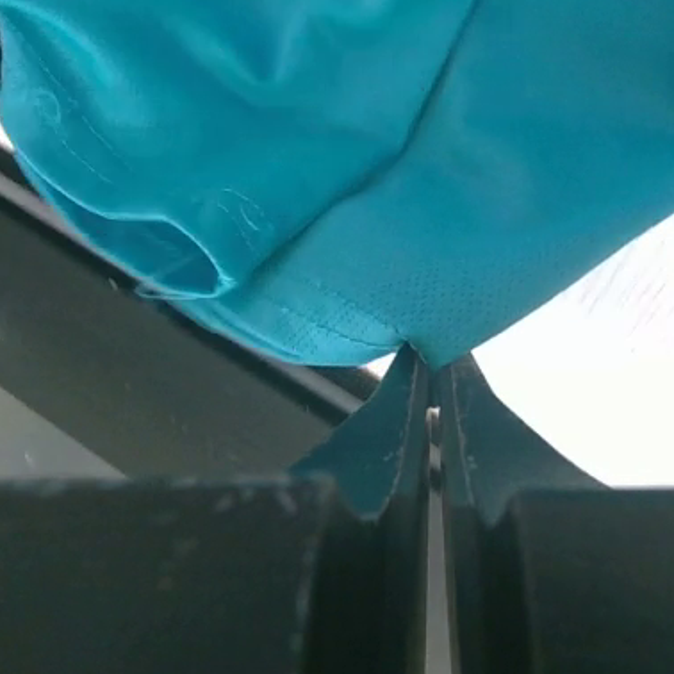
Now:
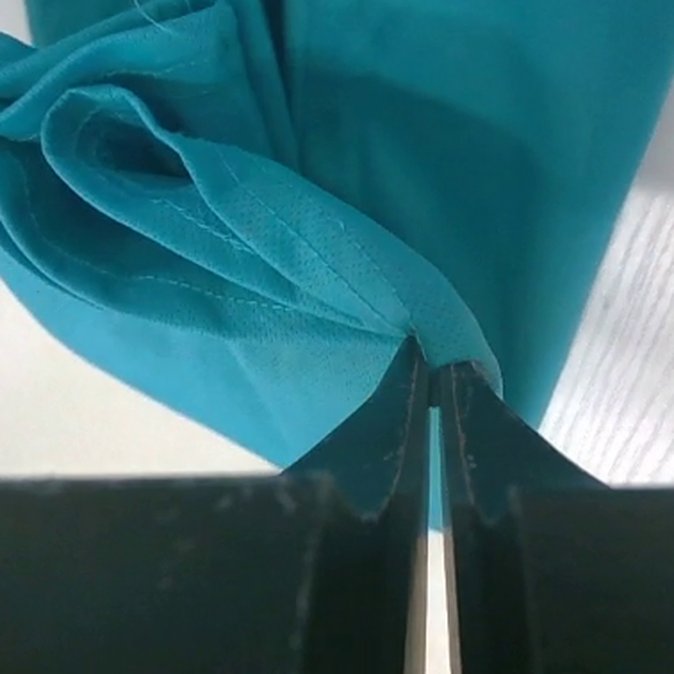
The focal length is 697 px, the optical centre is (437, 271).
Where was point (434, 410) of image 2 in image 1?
on the gripper
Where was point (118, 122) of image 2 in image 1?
out of view
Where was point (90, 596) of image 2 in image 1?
on the gripper
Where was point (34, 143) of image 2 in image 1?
out of view
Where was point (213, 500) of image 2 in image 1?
on the gripper
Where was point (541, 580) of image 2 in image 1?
on the gripper
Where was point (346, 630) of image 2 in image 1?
on the gripper
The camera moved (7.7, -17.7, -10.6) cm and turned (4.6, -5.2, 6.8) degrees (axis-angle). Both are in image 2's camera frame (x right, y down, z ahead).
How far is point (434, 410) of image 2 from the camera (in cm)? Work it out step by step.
Match in image 1: it moves with the camera, so can't triangulate
Depth by eye: about 10.6 cm
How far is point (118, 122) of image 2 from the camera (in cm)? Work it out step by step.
Match in image 1: out of view, so can't triangulate
Depth by eye: about 18.2 cm
